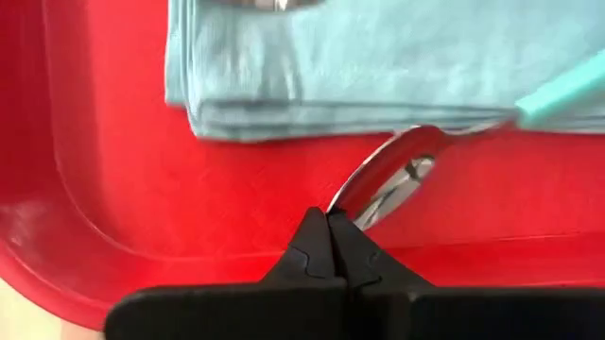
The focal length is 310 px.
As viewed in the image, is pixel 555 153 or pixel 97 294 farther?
pixel 555 153

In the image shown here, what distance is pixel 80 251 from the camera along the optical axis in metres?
0.113

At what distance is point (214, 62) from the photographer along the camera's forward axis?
0.109 meters

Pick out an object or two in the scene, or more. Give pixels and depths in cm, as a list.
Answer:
- spoon (389, 177): 12.1 cm

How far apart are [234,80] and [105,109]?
0.053 m

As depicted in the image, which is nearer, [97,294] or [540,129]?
[97,294]

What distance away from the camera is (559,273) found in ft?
0.394

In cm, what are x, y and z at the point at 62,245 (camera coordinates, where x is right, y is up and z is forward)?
(-8.8, -2.7, 11.1)

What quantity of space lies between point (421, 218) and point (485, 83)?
0.060 meters

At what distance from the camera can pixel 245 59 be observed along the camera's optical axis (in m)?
0.111

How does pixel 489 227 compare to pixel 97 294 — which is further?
pixel 489 227

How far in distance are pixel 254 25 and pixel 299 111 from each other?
36 mm

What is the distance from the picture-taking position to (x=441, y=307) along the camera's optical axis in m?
0.037

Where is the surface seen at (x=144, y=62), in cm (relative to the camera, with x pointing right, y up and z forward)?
(-6.2, 4.2, 11.7)

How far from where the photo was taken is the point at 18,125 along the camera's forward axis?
0.108 metres

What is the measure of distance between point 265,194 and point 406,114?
6.4 centimetres

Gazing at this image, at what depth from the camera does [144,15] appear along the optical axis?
116 millimetres

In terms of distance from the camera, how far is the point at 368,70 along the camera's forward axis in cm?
11.8
